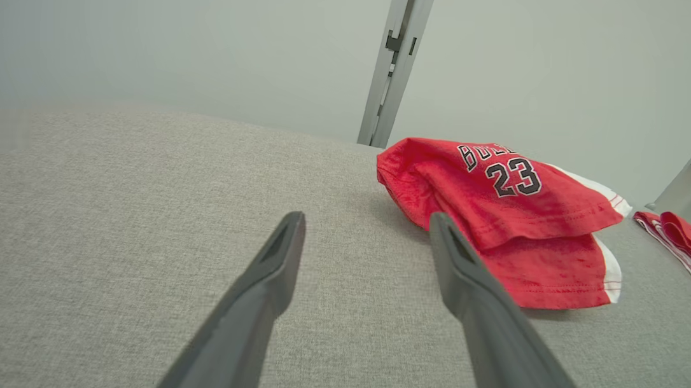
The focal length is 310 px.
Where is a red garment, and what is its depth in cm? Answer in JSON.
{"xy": [525, 208], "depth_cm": 23.8}
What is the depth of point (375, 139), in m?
0.770
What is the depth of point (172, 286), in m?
0.195
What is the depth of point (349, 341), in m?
0.194
